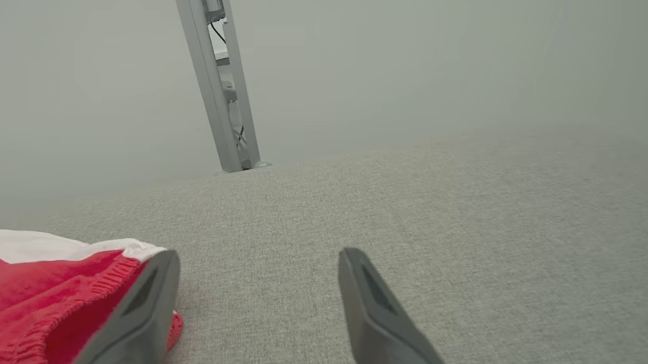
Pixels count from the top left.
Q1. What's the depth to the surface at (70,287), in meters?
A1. I'd estimate 0.167 m.

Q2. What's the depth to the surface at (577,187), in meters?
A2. I'd estimate 0.301 m.

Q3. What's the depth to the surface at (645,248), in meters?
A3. I'd estimate 0.238 m.

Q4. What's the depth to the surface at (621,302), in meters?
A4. I'd estimate 0.204 m.

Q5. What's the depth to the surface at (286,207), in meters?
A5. I'd estimate 0.303 m.

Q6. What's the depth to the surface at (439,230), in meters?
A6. I'd estimate 0.263 m.

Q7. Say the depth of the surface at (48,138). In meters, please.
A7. 0.597 m or so.

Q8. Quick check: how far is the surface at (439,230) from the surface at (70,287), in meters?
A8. 0.216 m or so.

